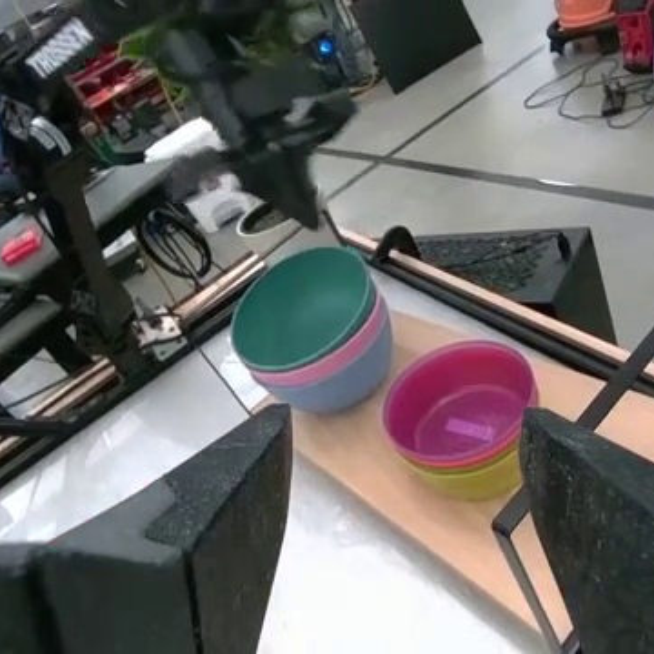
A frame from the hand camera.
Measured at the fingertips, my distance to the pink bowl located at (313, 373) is 0.41 m.
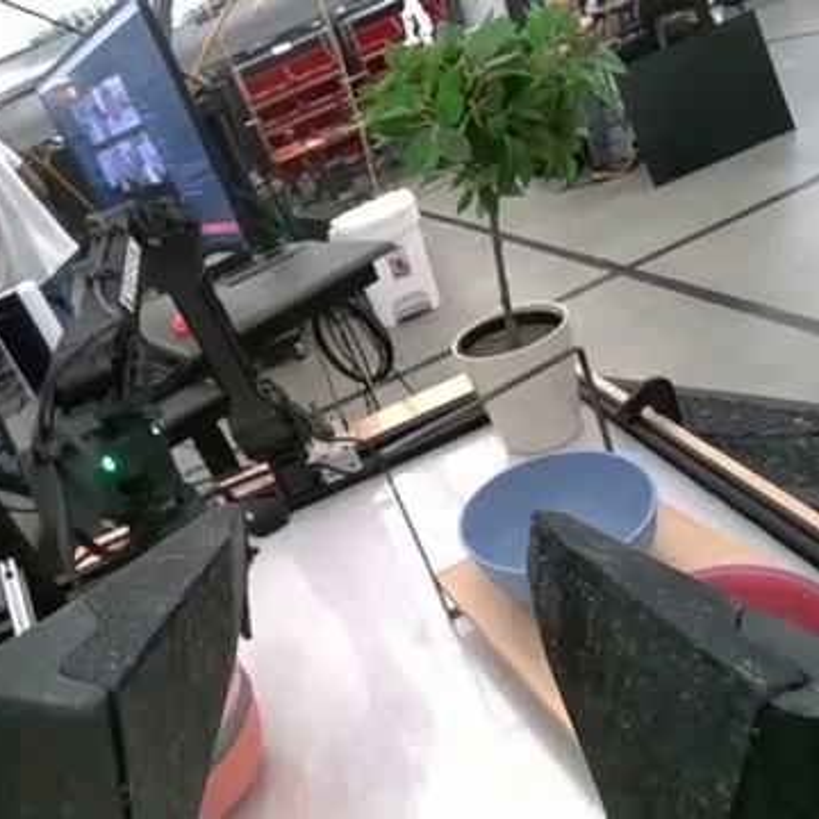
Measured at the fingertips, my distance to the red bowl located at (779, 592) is 0.44 m.
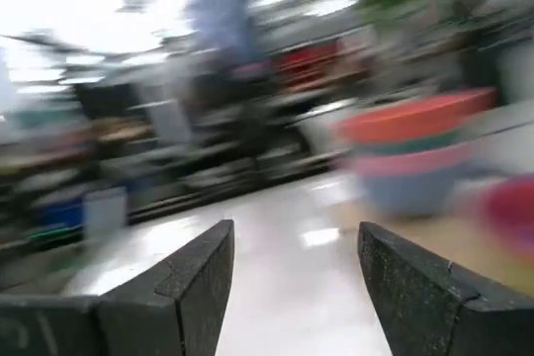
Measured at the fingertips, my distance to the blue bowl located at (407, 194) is 0.28 m.
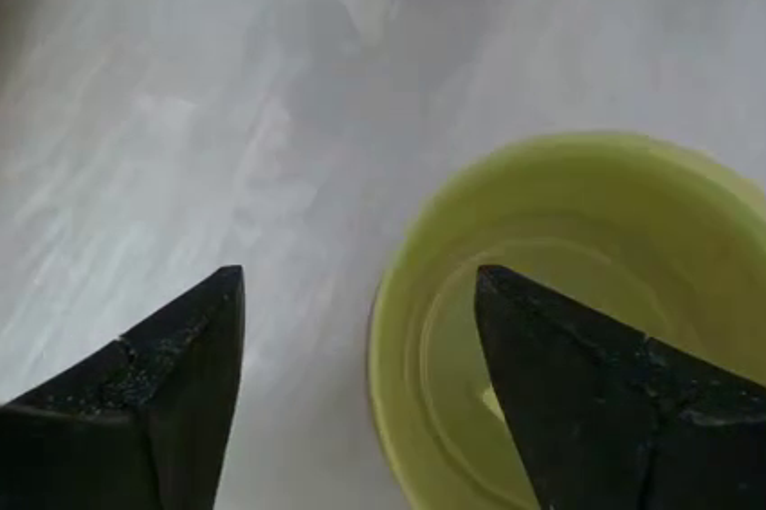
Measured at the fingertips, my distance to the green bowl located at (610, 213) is 0.09 m.
